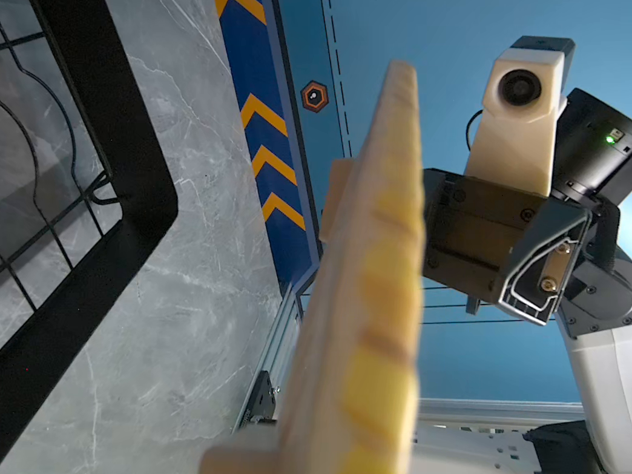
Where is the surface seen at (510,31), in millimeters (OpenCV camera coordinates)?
(267, -269, 589)

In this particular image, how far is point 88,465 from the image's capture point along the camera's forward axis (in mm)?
277

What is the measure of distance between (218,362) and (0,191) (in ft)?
1.044

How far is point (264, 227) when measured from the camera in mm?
673

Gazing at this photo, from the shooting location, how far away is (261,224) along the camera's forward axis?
66.5 cm

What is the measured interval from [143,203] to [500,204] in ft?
0.808

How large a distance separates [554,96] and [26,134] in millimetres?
309

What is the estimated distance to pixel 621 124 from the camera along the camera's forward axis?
0.295 m

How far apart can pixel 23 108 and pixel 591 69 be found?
2.234ft

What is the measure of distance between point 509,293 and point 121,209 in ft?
0.866

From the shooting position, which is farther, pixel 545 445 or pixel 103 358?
pixel 545 445

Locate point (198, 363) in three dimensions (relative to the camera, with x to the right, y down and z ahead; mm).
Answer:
(-130, 129, 438)

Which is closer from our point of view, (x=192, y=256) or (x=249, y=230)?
(x=192, y=256)

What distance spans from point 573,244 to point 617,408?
0.761 ft

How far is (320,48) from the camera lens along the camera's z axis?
627mm

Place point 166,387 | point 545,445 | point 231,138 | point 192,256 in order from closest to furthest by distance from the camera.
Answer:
point 166,387 < point 192,256 < point 545,445 < point 231,138

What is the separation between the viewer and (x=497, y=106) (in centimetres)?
25.1

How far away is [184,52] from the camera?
45.4 centimetres

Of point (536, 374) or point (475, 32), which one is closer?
point (475, 32)

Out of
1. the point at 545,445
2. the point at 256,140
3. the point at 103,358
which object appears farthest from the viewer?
the point at 256,140

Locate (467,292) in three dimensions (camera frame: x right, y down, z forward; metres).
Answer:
(0.098, 0.034, 0.280)

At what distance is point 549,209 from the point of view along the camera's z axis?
243mm

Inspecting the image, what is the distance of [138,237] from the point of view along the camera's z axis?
0.278m
